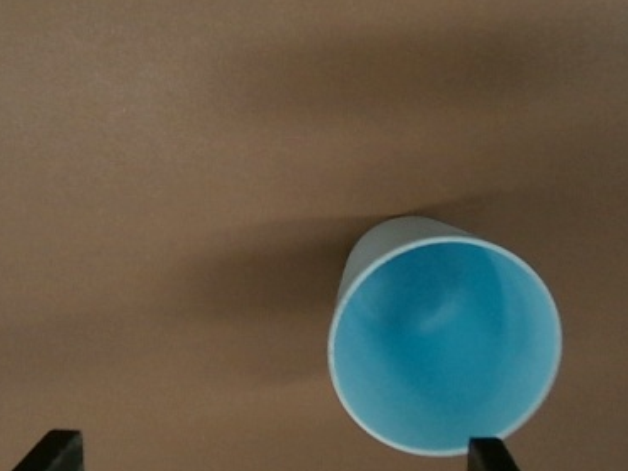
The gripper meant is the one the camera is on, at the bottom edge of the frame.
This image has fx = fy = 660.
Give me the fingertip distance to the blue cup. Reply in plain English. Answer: Measured from the fingertips, the blue cup is 14.4 centimeters away.
